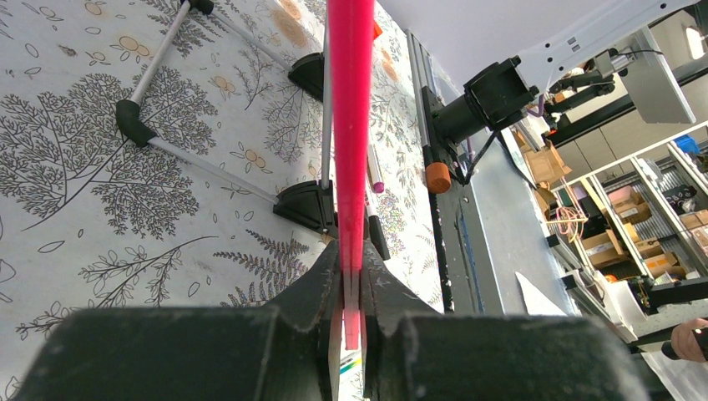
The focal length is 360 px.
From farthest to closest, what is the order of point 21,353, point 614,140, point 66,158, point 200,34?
point 614,140 → point 200,34 → point 66,158 → point 21,353

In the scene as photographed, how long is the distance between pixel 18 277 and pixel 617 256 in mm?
4125

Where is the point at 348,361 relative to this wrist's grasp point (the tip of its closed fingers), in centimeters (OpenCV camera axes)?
(-0.2, 7.9, 7.4)

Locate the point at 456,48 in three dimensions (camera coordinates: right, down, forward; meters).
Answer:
(0.230, -0.358, 0.818)

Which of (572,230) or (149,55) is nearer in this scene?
(149,55)

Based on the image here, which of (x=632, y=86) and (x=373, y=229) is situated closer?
(x=373, y=229)

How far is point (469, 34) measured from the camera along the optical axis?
0.79 meters

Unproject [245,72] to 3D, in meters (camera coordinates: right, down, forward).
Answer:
(-0.088, -0.105, 0.285)

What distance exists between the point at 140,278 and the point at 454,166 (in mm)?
463

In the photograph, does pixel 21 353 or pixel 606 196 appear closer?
pixel 21 353

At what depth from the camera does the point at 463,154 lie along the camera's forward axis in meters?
0.62

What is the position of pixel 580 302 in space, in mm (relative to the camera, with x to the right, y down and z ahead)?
(511, 224, 808)

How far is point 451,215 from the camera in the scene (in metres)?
0.47

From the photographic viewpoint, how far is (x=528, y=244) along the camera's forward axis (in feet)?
2.31

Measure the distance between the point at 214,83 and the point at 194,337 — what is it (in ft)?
0.83

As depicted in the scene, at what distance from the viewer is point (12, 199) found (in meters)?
0.14

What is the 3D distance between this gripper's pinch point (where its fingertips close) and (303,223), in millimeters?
108

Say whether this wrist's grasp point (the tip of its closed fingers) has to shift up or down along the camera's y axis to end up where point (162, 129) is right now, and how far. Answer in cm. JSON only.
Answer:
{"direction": "up", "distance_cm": 6.2}

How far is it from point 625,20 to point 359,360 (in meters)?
0.49

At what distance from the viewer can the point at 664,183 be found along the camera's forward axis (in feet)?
11.20

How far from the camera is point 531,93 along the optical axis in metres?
0.48

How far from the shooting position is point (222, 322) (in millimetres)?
35

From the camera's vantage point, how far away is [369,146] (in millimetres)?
378

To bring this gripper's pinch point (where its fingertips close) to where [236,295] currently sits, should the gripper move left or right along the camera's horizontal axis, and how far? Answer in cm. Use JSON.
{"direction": "left", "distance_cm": 6.2}

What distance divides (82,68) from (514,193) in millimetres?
814

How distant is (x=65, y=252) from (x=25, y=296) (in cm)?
2.0

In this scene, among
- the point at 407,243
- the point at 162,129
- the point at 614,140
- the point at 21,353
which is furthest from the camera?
the point at 614,140
